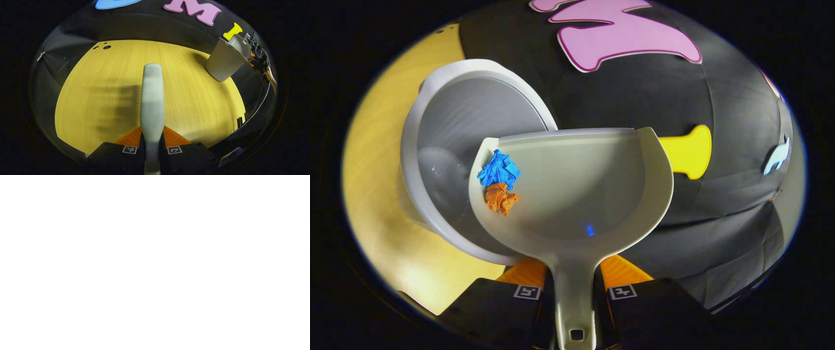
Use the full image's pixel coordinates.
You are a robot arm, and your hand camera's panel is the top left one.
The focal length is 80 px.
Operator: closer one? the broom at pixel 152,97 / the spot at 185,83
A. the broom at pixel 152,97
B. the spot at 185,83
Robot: A.
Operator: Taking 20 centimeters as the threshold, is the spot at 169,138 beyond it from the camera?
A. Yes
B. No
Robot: B.
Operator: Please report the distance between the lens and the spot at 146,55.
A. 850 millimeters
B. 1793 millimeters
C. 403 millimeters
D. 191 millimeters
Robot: C.
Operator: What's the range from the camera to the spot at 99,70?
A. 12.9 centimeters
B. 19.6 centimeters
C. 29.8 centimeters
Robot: C.
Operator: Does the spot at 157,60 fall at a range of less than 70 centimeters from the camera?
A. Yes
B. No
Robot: A.
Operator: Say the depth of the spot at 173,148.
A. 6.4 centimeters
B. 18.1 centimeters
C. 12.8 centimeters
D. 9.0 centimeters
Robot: A.
